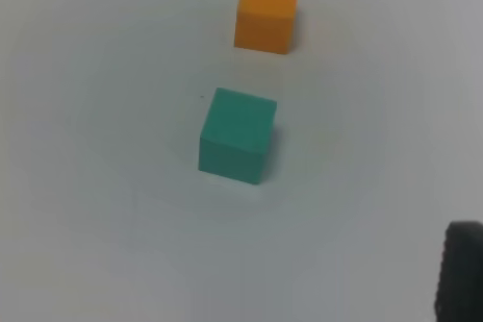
<question>Fingertips to the teal cube at pixel (x=234, y=140): how far, in inches? Leave out the unit.</question>
<answer>10.2</answer>
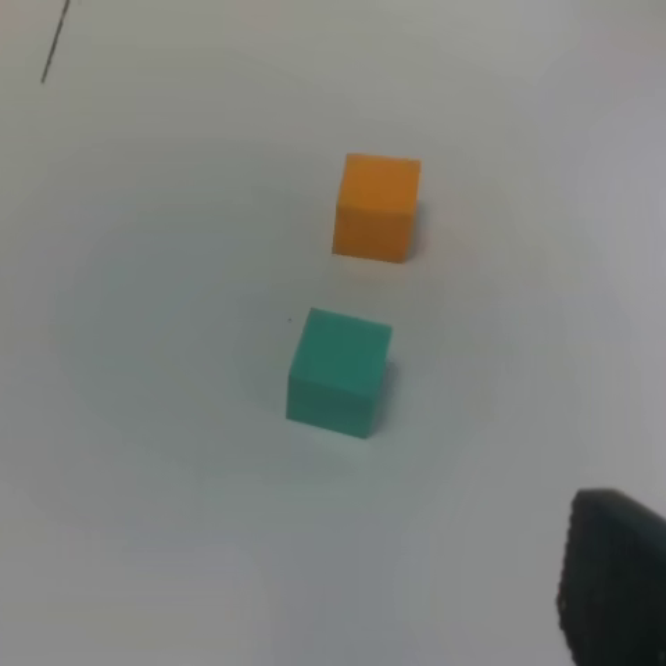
<question>Fingertips to the teal cube at pixel (x=337, y=371): how far, in inches? Leave out the unit.</question>
<answer>10.4</answer>
